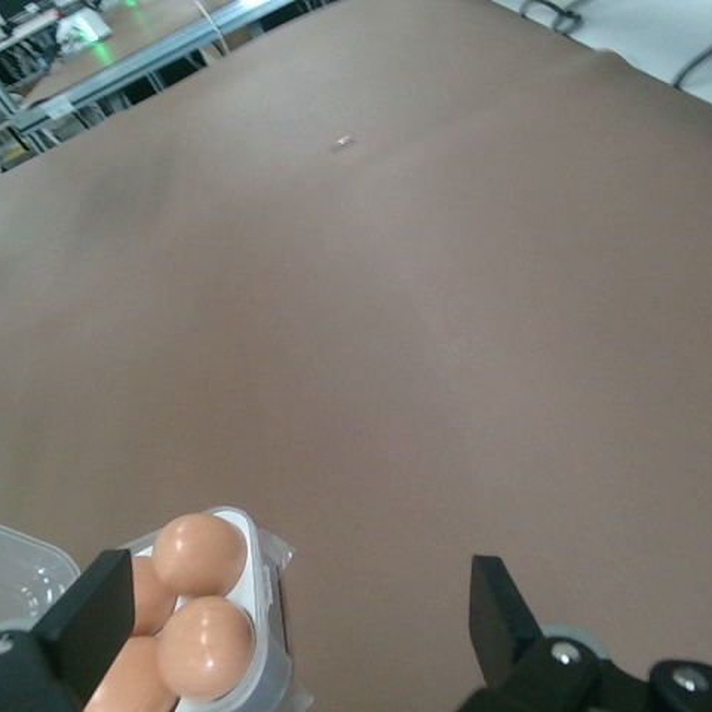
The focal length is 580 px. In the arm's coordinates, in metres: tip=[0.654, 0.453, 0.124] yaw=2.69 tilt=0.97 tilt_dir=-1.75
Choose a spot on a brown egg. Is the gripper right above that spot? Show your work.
Brown egg: at (208, 645)
Where the gripper would land: (427, 689)
Error right in the picture ≈ -0.077 m
Error up in the picture ≈ 0.013 m
Picture right, in the arm's axes = (cos(yaw), sin(yaw)) = (cos(2.69), sin(2.69)) = (-0.900, 0.436)
Picture up, in the arm's axes = (-sin(yaw), cos(yaw)) = (-0.436, -0.900)
Move = error right * picture right + error up * picture up = -0.077 * (-0.900, 0.436) + 0.013 * (-0.436, -0.900) = (0.064, -0.045) m
New position = tip + move = (0.654, 0.453) + (0.064, -0.045) = (0.718, 0.408) m
Distance to move = sqrt(0.064^2 + (-0.045)^2) = 0.078 m
Lined up (within 0.02 m)? 0.078 >= 0.02, so no
